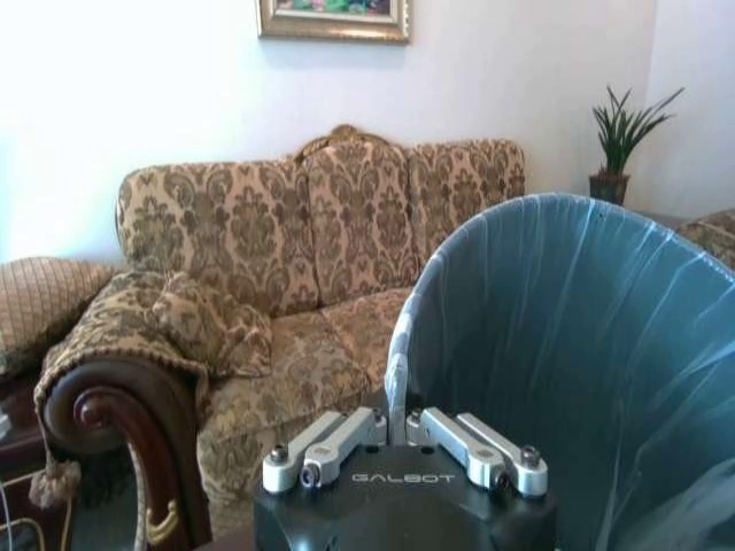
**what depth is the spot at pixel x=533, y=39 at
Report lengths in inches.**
95.5 inches.

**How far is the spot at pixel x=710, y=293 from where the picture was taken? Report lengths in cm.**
22.7 centimetres.

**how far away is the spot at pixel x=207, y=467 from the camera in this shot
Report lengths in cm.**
104.5 centimetres.

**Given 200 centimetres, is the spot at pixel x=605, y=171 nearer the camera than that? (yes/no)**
No.

